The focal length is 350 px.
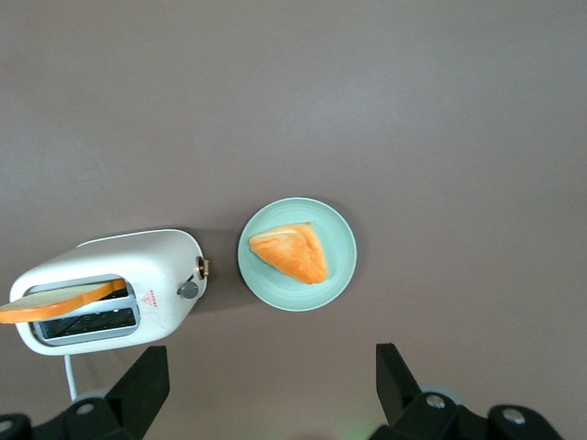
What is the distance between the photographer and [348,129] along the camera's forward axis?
1.915ft

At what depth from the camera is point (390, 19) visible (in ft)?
1.818

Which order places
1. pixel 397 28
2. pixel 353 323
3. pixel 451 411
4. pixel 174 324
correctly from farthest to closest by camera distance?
pixel 353 323 → pixel 397 28 → pixel 174 324 → pixel 451 411

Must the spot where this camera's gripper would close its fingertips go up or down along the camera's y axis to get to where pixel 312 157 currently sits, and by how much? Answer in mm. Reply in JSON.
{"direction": "up", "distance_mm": 160}

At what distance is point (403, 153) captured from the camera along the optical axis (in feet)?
1.944

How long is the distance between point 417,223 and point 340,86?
266 mm

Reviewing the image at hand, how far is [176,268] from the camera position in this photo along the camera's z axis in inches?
19.37

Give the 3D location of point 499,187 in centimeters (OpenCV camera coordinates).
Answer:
(34.8, -5.8, 60.5)

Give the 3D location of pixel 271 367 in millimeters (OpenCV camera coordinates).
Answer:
(-50, 275, 661)

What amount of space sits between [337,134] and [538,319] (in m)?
0.509

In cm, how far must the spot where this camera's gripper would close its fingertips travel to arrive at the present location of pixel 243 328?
52.0

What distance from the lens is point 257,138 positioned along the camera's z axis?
585mm

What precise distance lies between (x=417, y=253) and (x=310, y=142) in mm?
271

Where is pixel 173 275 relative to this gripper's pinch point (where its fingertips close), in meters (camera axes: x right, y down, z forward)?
(-0.157, 0.021, 0.322)

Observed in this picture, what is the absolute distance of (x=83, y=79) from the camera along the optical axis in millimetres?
565

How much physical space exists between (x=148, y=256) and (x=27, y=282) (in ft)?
0.515

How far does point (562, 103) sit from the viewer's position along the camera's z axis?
0.581 meters

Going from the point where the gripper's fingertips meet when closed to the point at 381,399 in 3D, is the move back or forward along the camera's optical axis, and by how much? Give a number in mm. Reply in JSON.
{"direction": "back", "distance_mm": 28}

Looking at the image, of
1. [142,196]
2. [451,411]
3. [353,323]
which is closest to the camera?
[451,411]

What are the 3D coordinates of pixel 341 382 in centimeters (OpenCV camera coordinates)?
(8.4, 30.8, 66.9)

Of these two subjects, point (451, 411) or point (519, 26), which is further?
point (519, 26)

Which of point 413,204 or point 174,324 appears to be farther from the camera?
point 413,204

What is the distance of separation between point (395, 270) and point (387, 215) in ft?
0.333

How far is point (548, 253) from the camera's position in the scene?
0.628m

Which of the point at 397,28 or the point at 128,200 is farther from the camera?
the point at 128,200

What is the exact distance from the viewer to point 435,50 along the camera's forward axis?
1.848 ft

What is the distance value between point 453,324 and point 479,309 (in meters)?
0.054
